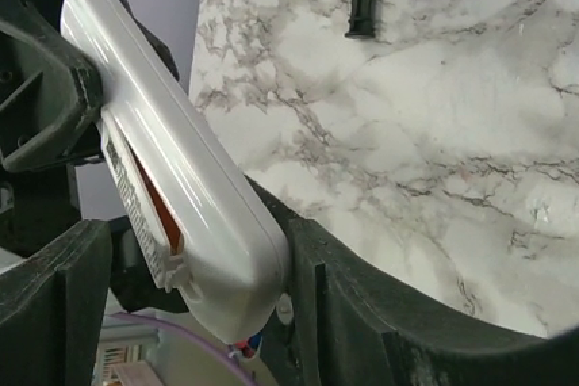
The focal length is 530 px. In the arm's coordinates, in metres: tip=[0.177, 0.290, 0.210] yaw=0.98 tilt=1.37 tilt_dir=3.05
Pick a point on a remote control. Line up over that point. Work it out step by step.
Remote control: pixel (176, 179)
Where the gripper would land: (198, 231)
Error right in the image ~ 0.005 m, ignoring height (the point only appears left of the landing spot because of the viewpoint)
Error up in the image ~ 0.014 m
Image right, in the arm's axes = (cos(yaw), sin(yaw)) = (cos(0.98), sin(0.98)) = (0.557, 0.830)
Image up, in the arm's axes = (-sin(yaw), cos(yaw)) = (-0.830, 0.557)
Move = error right * image right + error up * image up = 0.005 * (0.557, 0.830) + 0.014 * (-0.830, 0.557) = (-0.009, 0.012) m
Goal = tip + move = (0.177, 0.290) + (-0.009, 0.012) = (0.168, 0.302) m
Length of the move = sqrt((-0.009)**2 + 0.012**2) = 0.015 m
Lined up before the move (within 0.02 m)? 0.015 < 0.02, so yes
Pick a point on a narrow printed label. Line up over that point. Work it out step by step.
Narrow printed label: pixel (119, 175)
Where the gripper would land: (198, 231)
Error right in the image ~ -0.027 m
Error up in the image ~ 0.019 m
Image right, in the arm's axes = (cos(yaw), sin(yaw)) = (cos(0.98), sin(0.98)) = (0.557, 0.830)
Image up, in the arm's axes = (-sin(yaw), cos(yaw)) = (-0.830, 0.557)
Move = error right * image right + error up * image up = -0.027 * (0.557, 0.830) + 0.019 * (-0.830, 0.557) = (-0.031, -0.012) m
Goal = tip + move = (0.177, 0.290) + (-0.031, -0.012) = (0.146, 0.278) m
Length of the move = sqrt((-0.031)**2 + (-0.012)**2) = 0.033 m
Lined up before the move (within 0.02 m)? 0.033 >= 0.02, so no
